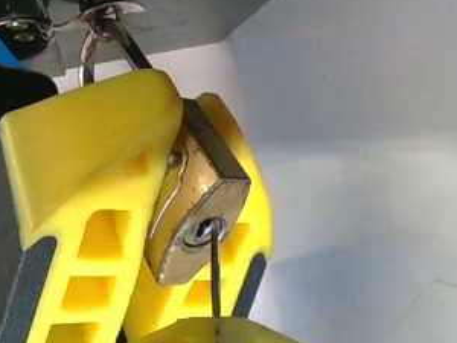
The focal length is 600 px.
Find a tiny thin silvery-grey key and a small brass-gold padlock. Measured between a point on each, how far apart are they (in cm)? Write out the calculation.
Tiny thin silvery-grey key: pixel (217, 296), depth ≈ 12.6 cm
Small brass-gold padlock: pixel (206, 205), depth ≈ 11.1 cm
Offset across the image ≈ 2.1 cm
Depth offset = 12.6 - 11.1 = 1.5 cm
Distance = √(offset across the image² + depth offset²) = √(2.1² + 1.5²) = 2.6 cm
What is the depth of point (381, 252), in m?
0.154
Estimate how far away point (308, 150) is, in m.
0.191
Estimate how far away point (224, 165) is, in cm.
11.2
